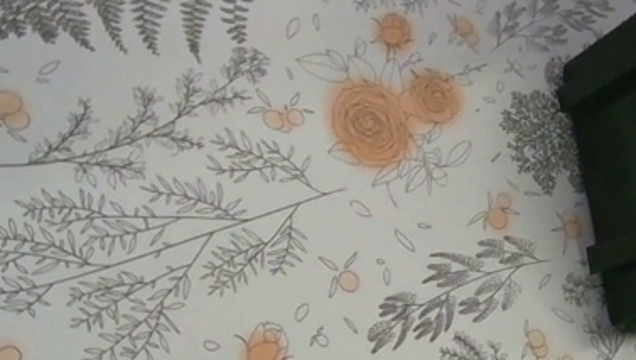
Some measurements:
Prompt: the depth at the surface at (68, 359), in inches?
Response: That's 10.2 inches.

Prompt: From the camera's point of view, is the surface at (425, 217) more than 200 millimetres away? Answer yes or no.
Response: yes

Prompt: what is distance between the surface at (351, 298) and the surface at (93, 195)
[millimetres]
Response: That's roughly 110 millimetres.

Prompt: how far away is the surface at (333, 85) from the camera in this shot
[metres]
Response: 0.343 metres.

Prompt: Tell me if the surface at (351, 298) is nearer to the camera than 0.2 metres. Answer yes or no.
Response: no

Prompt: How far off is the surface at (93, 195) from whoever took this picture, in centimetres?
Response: 28.4 centimetres.

